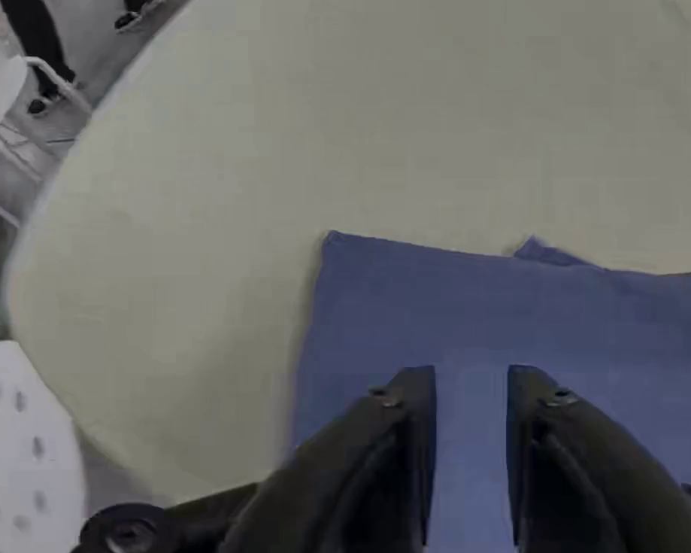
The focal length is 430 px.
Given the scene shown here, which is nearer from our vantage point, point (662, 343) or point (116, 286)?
point (662, 343)

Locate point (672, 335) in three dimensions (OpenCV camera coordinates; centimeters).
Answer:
(18.7, 4.6, 20.3)

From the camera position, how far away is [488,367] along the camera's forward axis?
22.7 centimetres

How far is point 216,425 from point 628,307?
0.843 feet

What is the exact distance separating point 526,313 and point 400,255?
82mm

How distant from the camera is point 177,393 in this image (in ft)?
0.875

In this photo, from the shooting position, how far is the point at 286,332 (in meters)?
0.262

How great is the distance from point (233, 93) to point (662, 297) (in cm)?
35.4

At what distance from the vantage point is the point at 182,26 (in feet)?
1.263

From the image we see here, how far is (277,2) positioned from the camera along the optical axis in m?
0.362

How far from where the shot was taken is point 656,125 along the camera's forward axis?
240 mm

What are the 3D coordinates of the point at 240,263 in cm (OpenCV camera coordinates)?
(-6.9, -0.6, 28.2)

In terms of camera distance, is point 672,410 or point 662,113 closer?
point 672,410

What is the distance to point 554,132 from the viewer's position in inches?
10.16

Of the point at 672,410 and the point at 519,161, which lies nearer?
the point at 672,410

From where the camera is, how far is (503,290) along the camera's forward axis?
0.236 m

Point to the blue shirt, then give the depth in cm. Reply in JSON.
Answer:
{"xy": [531, 354], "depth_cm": 22.3}
